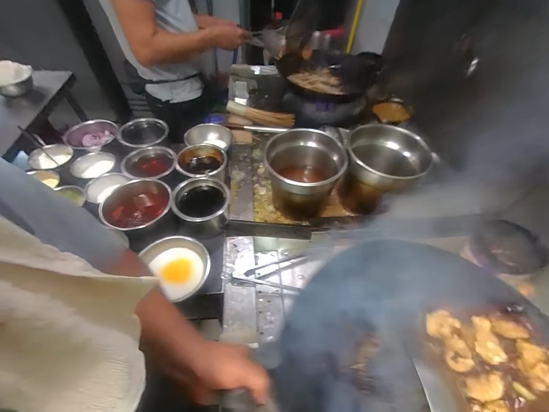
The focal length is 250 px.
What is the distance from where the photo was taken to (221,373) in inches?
12.77

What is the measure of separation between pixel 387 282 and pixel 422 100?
3.071 ft

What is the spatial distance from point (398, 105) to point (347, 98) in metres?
0.23

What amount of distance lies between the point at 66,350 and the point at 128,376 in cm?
4.9

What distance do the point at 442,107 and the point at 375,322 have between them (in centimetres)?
97.5

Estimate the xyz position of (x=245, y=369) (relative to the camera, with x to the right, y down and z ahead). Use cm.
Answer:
(-3.9, 21.8, 33.0)

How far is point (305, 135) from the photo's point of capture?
2.526ft

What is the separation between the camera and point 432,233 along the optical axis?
872mm

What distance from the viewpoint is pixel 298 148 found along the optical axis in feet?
2.68

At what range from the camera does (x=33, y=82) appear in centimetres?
105.8

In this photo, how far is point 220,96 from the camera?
1.11m

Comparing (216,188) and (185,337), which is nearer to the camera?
(185,337)

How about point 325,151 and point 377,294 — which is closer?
point 377,294

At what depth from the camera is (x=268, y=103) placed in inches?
55.13

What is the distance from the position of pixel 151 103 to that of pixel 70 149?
41.4 cm

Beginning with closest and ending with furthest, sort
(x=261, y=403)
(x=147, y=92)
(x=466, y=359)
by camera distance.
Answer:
(x=261, y=403), (x=466, y=359), (x=147, y=92)

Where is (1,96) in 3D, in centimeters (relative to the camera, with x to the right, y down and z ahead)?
(-113.6, -45.4, 102.6)

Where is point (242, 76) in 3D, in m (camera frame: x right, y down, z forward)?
(-0.184, -0.737, 1.405)

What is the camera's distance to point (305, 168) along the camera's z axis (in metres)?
0.88

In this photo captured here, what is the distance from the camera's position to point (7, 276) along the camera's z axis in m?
0.15

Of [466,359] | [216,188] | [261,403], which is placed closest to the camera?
[261,403]

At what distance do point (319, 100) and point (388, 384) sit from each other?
109.7 centimetres

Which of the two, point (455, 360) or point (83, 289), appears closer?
point (83, 289)
